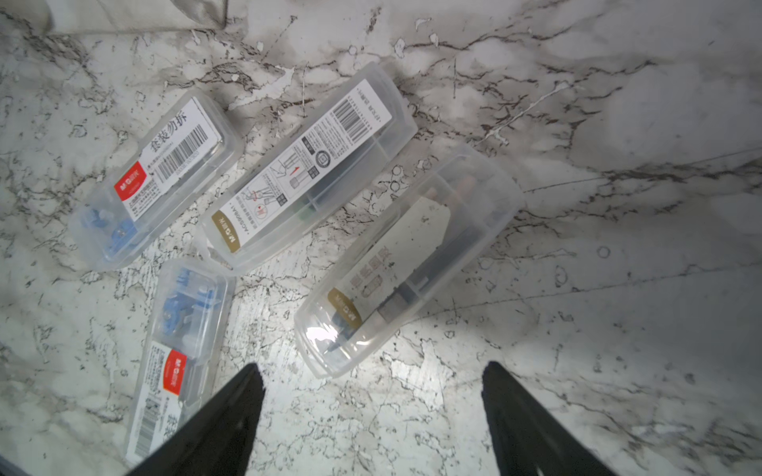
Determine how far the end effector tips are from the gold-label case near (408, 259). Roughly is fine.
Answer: 0.06 m
